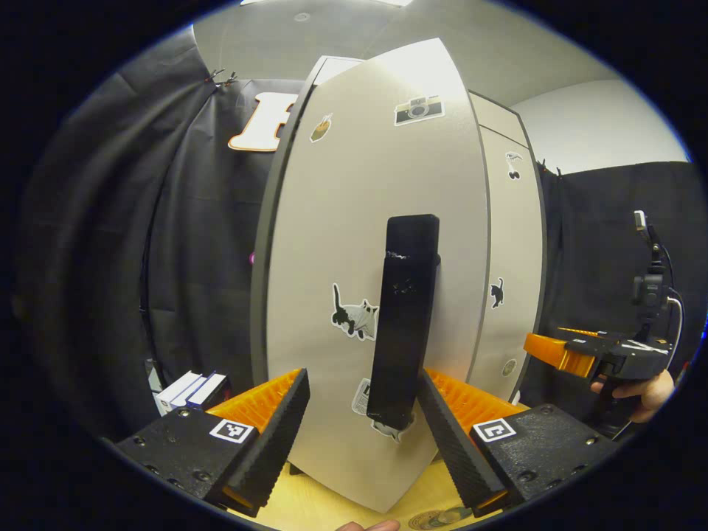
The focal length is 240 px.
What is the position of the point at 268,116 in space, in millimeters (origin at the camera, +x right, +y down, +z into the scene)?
(-277, -536, 568)

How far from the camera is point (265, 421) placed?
0.076 metres

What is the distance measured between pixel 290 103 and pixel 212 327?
0.827 m

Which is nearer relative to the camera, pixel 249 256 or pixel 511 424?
pixel 511 424

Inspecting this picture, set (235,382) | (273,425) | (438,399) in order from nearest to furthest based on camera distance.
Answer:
(273,425), (438,399), (235,382)

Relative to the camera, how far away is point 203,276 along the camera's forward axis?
55.8cm

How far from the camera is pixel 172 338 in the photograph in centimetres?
49.8

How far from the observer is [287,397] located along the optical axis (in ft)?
0.338

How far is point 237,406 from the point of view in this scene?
3.21 inches

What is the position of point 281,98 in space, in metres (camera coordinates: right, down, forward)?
(-0.250, -0.636, 0.572)

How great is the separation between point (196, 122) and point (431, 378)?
0.905 m

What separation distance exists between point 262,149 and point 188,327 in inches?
24.45

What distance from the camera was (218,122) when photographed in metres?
0.540

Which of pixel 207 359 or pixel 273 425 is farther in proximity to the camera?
pixel 207 359

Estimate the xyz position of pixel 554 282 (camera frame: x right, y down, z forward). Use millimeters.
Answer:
(730, 65, 630)

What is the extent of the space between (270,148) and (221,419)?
0.713 meters

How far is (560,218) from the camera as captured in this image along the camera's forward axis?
65.2 centimetres

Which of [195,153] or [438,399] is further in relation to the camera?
[195,153]

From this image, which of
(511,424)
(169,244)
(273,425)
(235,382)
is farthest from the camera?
(235,382)

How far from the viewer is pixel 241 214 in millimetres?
585

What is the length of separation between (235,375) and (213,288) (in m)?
0.315

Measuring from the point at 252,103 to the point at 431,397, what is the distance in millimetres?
918

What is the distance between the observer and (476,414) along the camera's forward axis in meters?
0.074
